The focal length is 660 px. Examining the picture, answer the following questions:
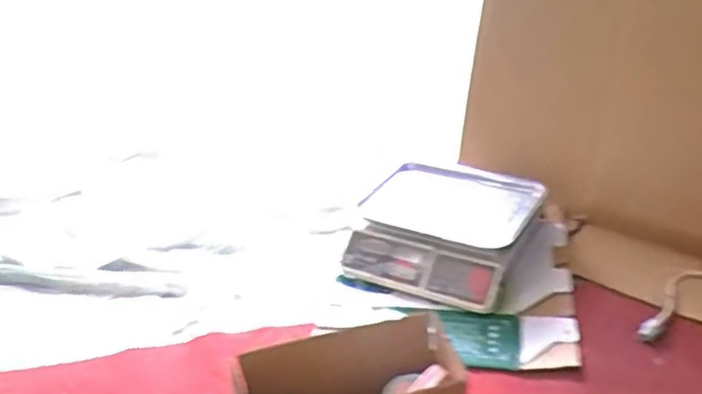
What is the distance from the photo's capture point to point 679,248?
4.457 ft

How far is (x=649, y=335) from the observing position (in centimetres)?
112.2

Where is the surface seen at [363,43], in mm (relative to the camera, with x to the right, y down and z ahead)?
(24, -287, 1235)

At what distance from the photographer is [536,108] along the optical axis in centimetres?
156.4

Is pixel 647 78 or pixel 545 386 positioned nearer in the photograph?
pixel 545 386

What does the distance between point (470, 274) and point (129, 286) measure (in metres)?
0.727

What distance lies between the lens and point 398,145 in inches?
61.69

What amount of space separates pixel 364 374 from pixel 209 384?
321 mm

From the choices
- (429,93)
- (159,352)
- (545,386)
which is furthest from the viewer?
(429,93)

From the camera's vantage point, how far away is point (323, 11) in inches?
40.43

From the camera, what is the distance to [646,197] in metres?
1.362

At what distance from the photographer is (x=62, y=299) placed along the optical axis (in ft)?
4.760

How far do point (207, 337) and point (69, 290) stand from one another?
0.407 metres

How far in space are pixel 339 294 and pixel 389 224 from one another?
0.176 m

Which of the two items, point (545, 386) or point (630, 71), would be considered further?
point (630, 71)

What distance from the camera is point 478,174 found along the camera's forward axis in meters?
1.527

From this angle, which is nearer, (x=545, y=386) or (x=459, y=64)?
(x=545, y=386)

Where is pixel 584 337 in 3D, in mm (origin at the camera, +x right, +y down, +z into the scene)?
(398, 239, 1126)

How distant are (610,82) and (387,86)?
0.465m

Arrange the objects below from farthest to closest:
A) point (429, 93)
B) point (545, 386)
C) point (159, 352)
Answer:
point (429, 93) > point (159, 352) > point (545, 386)

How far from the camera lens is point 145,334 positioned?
1.348 metres

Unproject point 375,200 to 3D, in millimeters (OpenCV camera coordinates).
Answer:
(52, 8, 1403)

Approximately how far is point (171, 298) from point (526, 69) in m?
0.942
